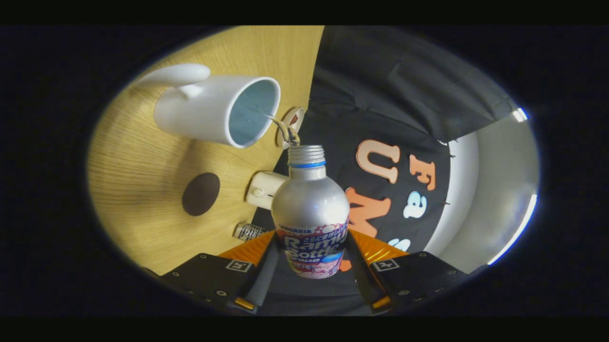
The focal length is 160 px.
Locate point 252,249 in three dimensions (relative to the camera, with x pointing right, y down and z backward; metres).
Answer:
(-0.044, 0.063, -0.101)

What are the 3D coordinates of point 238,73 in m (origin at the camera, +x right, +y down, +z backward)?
(-0.099, -0.167, -0.152)

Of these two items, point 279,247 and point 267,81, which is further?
point 279,247

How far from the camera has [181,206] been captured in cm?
16.4

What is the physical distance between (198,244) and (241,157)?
0.241 m

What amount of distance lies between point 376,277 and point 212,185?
10.94 inches

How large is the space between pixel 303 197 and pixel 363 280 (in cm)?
7.8

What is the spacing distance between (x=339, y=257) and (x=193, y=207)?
9.03 inches

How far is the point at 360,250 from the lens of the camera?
0.100 metres

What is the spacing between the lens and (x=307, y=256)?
11.5 centimetres

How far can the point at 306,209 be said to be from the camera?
0.102 metres

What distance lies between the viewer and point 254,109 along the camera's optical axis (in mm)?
130

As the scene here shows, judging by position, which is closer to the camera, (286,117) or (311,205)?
(311,205)

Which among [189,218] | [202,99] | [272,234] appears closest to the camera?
[202,99]

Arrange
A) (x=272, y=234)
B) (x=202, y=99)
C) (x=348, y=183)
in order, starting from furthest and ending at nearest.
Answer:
(x=348, y=183) > (x=272, y=234) > (x=202, y=99)

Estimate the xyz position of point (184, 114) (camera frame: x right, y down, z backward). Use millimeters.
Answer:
(-91, -53, -77)

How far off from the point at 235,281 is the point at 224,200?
29.6cm

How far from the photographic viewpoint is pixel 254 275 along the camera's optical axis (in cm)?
6.8

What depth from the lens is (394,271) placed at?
6.3 centimetres

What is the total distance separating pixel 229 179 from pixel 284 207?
0.813ft

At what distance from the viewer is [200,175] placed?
19.5 cm

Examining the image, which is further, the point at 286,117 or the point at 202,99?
the point at 286,117

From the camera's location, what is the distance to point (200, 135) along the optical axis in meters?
0.091
